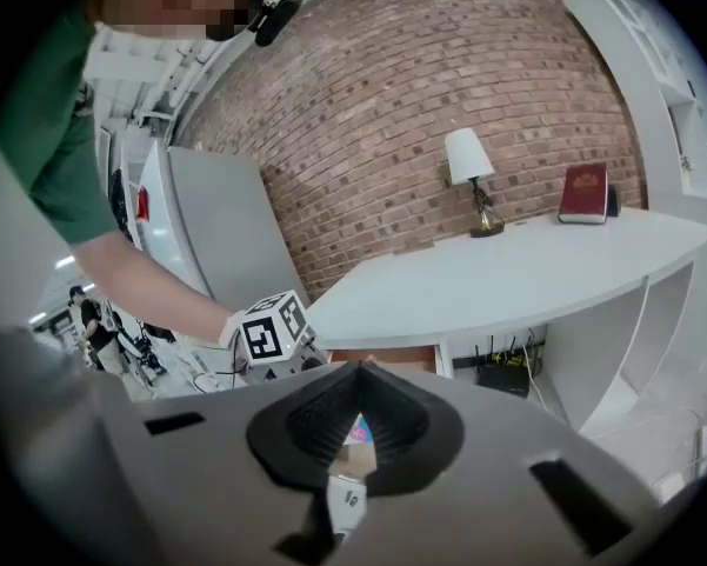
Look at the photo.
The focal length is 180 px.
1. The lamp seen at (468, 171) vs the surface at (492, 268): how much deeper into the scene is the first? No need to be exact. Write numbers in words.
One hundred twenty-three millimetres
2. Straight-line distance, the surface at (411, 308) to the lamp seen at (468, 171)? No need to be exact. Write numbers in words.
Five hundred one millimetres
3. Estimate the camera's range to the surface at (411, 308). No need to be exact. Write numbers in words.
Three hundred twenty-one millimetres
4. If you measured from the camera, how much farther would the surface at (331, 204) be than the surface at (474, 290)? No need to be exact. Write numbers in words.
Five hundred fifty-two millimetres
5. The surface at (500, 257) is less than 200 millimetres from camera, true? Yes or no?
No
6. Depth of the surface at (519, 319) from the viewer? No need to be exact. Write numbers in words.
One hundred eighty-four millimetres
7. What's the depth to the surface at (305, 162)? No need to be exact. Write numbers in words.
Seven hundred ninety-two millimetres
